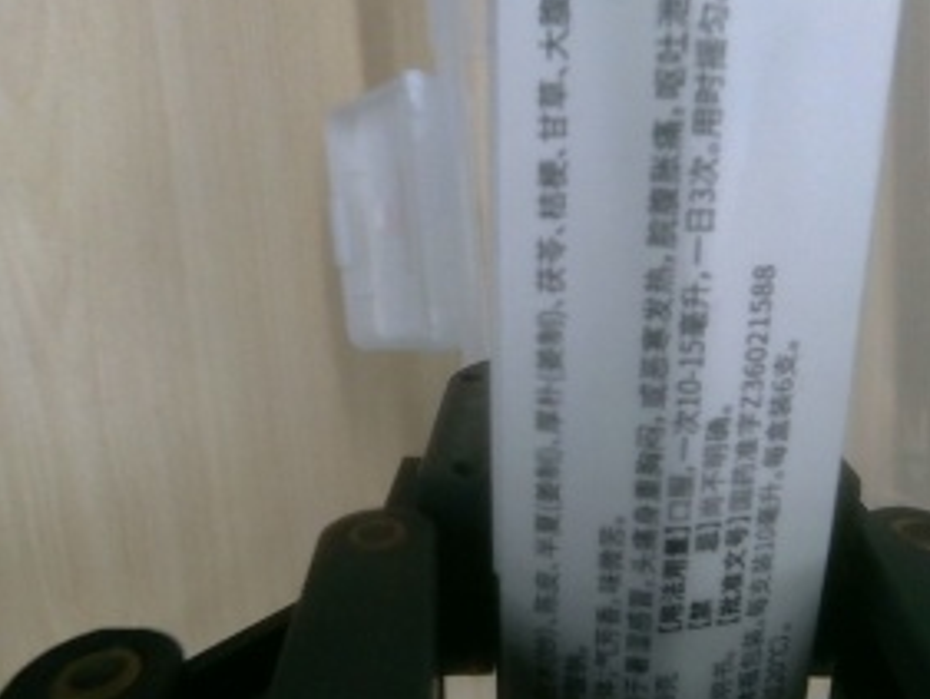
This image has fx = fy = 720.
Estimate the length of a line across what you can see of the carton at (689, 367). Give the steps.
Physical size ≈ 3.2 cm
Edges: (491, 365), (852, 369)
Size in the image = sqrt((852 - 491)^2 + (369 - 365)^2) = 361 px
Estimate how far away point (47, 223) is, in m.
0.253
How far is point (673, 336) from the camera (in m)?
0.059
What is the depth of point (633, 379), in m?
0.060
